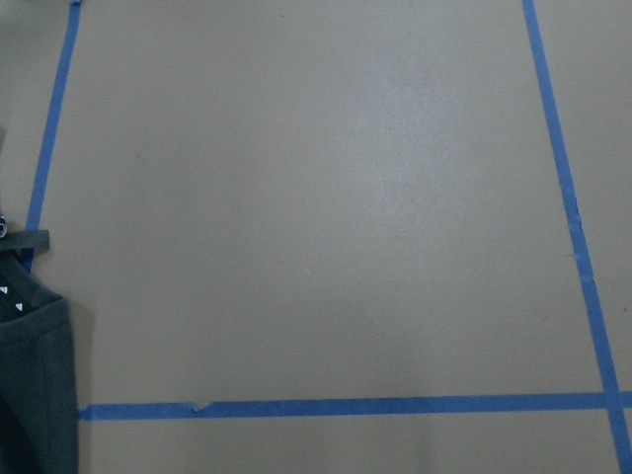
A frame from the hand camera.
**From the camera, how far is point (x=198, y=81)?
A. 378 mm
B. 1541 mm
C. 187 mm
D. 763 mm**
A. 378 mm

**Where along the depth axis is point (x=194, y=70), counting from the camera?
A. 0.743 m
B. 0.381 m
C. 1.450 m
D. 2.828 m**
B. 0.381 m

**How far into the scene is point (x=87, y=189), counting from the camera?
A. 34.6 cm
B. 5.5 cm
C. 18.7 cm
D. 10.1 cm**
A. 34.6 cm

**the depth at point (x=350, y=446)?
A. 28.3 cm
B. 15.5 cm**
A. 28.3 cm

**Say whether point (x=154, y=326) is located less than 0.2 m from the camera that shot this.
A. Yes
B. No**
B. No

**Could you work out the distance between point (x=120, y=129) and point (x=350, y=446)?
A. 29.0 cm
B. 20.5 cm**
A. 29.0 cm

